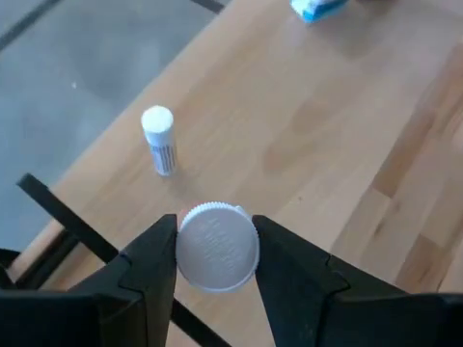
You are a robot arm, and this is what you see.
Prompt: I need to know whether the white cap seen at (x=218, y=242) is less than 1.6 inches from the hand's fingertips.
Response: Yep

